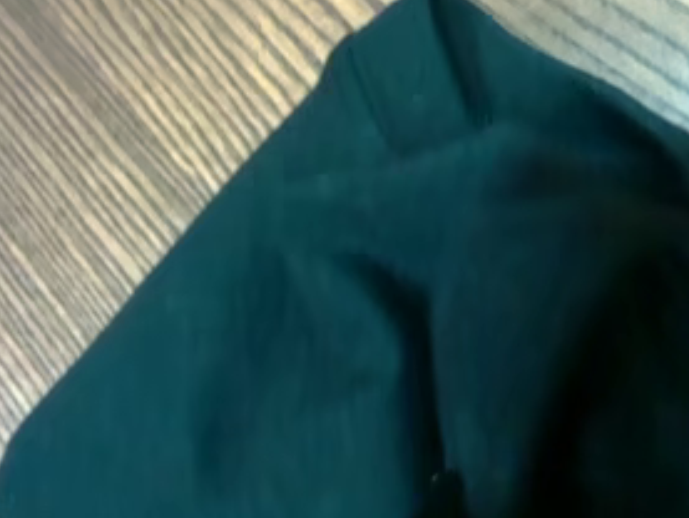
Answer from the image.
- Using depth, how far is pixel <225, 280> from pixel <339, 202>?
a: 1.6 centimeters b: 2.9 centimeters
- b
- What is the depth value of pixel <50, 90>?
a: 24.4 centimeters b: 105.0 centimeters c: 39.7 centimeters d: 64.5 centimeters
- a
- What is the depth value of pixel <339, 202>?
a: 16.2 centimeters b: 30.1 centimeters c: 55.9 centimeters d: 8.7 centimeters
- a
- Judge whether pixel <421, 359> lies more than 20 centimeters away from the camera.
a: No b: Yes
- a
